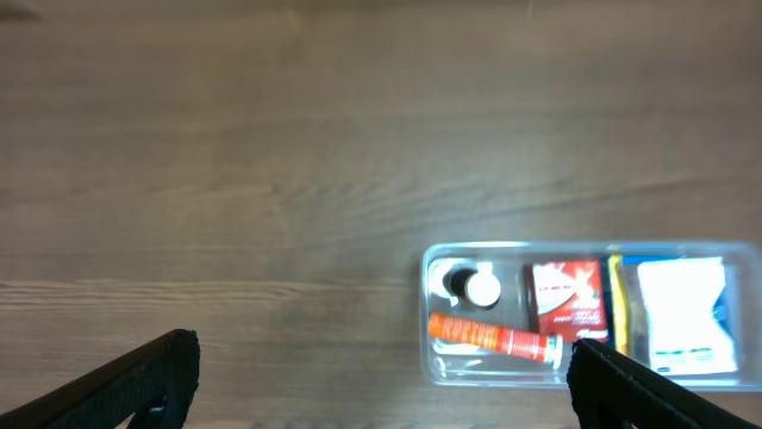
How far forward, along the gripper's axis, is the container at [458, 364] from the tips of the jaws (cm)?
Approximately 25.6 centimetres.

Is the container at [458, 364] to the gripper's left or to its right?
Right.

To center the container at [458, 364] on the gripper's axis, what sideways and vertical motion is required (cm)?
Right by 8.8 centimetres / down by 27.8 centimetres.

